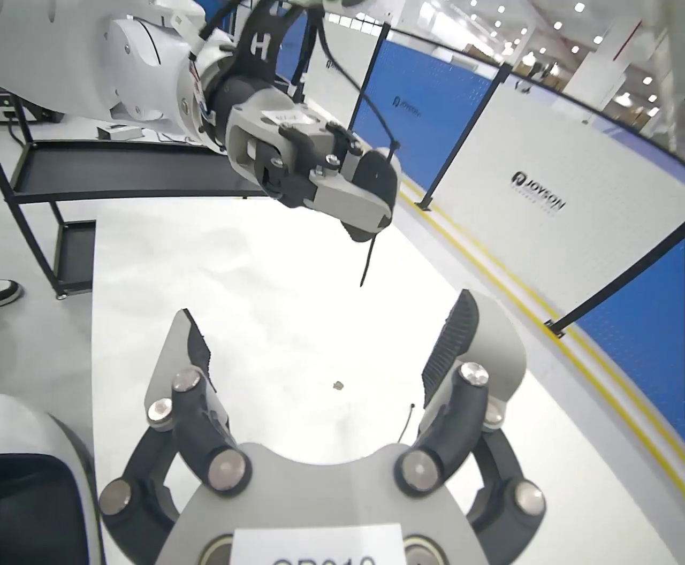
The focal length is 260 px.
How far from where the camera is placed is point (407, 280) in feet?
1.62

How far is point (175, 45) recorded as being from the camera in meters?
0.18

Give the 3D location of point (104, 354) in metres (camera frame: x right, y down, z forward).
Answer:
(-0.230, 0.070, 0.263)

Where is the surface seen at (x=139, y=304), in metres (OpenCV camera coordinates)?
(-0.228, 0.023, 0.311)

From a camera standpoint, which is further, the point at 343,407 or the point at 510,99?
the point at 510,99

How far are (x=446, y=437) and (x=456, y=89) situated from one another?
6.160 feet

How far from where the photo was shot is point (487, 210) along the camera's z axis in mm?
1436

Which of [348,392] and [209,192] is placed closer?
[348,392]

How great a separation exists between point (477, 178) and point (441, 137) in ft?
1.17

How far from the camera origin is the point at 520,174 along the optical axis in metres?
1.25

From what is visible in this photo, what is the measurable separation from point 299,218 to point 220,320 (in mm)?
272

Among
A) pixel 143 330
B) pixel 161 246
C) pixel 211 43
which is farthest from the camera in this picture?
pixel 161 246

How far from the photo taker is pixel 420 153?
5.592 ft

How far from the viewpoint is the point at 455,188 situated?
5.082ft

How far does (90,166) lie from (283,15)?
0.90 m

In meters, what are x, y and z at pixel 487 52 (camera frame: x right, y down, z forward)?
(2.610, -3.838, 3.886)

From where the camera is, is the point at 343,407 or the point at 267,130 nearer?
the point at 267,130

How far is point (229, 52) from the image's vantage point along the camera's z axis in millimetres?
177

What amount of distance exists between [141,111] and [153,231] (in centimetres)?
21.8

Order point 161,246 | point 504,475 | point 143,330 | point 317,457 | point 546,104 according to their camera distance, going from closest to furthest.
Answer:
1. point 504,475
2. point 317,457
3. point 143,330
4. point 161,246
5. point 546,104

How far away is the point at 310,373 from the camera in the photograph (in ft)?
1.02

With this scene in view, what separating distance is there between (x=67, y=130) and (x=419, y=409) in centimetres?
227.4

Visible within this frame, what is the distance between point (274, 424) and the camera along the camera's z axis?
26.2 centimetres
